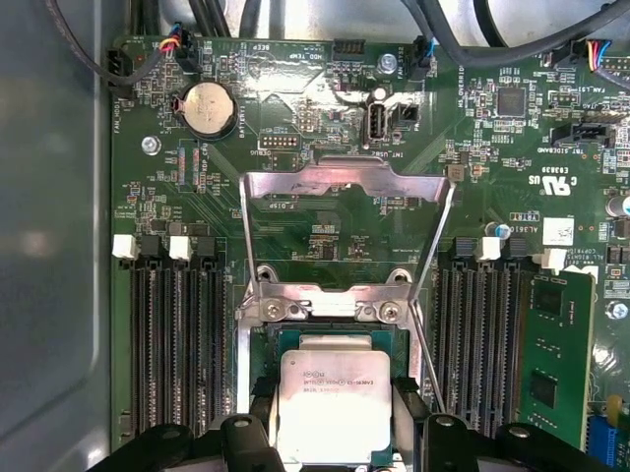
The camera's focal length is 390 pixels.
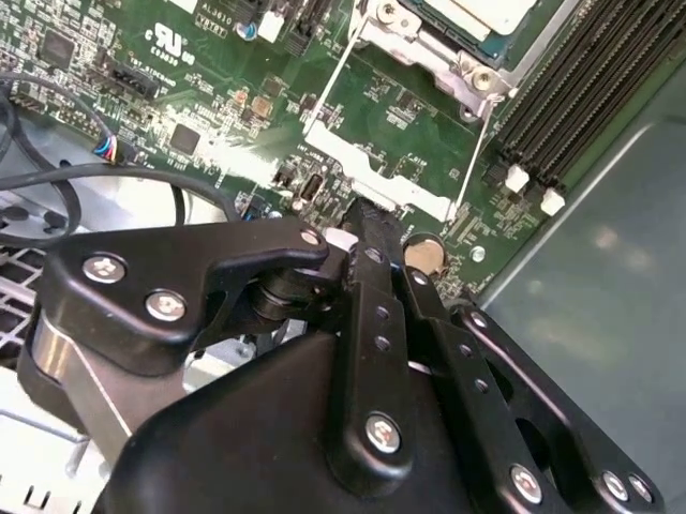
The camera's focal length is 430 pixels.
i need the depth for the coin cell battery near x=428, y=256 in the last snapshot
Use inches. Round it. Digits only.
8
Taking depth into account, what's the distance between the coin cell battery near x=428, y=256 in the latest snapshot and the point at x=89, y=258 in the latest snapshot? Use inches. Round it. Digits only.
6
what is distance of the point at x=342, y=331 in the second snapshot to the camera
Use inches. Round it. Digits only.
3
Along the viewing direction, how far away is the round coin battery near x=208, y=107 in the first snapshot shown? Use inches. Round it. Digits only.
6
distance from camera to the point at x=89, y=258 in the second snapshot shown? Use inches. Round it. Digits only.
3
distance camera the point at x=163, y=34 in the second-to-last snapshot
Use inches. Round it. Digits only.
7
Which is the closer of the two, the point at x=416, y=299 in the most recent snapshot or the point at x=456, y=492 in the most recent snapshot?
point at x=456, y=492 in the most recent snapshot
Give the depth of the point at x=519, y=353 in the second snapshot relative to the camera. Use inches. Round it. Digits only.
4
